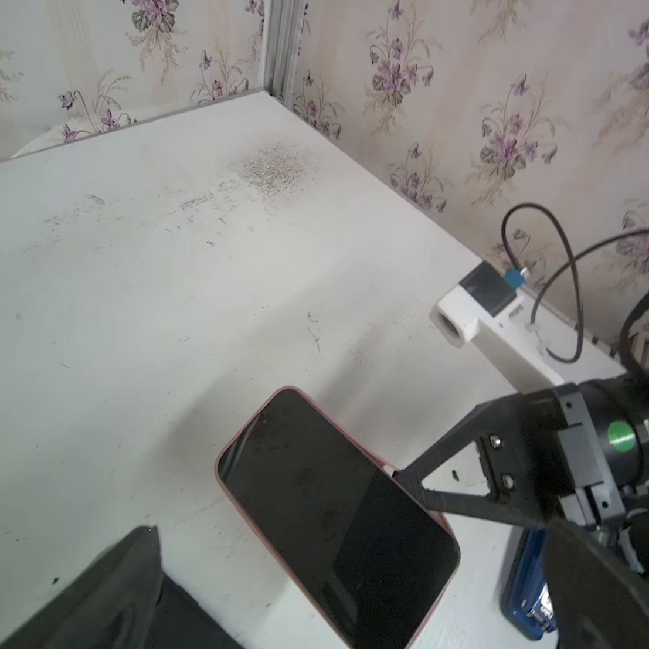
The remaining forward travel before the fingers are even with the pink phone case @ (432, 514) is 9 cm.
Taken left-right from the claw, the pink phone case is located 4 cm to the right.
